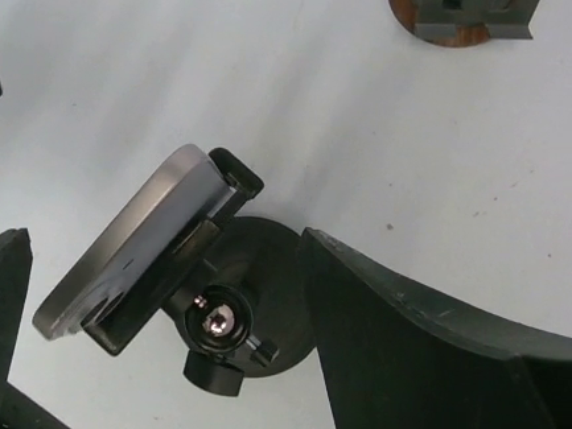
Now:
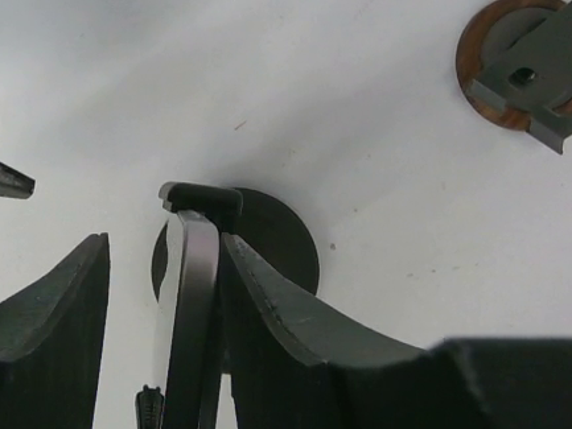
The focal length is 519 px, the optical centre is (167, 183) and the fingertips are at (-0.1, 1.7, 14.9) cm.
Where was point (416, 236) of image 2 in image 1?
[459, 177]
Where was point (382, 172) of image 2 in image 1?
[393, 139]
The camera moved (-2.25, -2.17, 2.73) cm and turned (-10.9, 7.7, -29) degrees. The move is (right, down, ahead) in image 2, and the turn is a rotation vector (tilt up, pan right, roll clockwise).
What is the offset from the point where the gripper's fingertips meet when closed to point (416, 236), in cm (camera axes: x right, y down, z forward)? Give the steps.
In image 1: (459, 177)
Lens distortion: small
With the camera's turn undone = (459, 177) rotated by (10.9, -7.7, 29) degrees = (367, 202)
Shift in x = 367 - 416 = -49 px
Pixels from centre = 367 - 167 = 200 px
Depth = (focal length * move right - pixels from centre * move ahead) / shift = (519 * (-2.25) - 200 * 2.73) / (-49) = (-1167.75 - 546) / (-49) = -1713.75 / (-49) = 35.0 cm
Right of the camera ~ 17.1 cm
Down from the camera ~ 3.7 cm
Offset = (right, down, depth) - fingertips = (17.1, 3.7, 35.0) - (-0.1, 1.7, 14.9) = (17.2, 2.0, 20.1) cm
Is that point where the fingertips would close? no
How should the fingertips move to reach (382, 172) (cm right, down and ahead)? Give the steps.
In image 1: (393, 139)
Lens distortion: small
With the camera's turn undone = (393, 139) rotated by (10.9, -7.7, 29) degrees = (336, 142)
Shift in x = 336 - 382 = -46 px
Pixels from centre = 336 - 167 = 169 px
Depth = (focal length * move right - pixels from centre * move ahead) / shift = (519 * (-2.25) - 169 * 2.73) / (-46) = (-1167.75 - 461.37) / (-46) = -1629.12 / (-46) = 35.4 cm
Right of the camera = (x - centre x) * depth / focal length = (382 - 167) * 35.4 / 519 = 14.7 cm
Down from the camera = (y - centre y) * depth / focal length = (172 - 183) * 35.4 / 519 = -0.8 cm
Offset = (right, down, depth) - fingertips = (14.7, -0.8, 35.4) - (-0.1, 1.7, 14.9) = (14.8, -2.5, 20.5) cm
Is that point where the fingertips would close? no
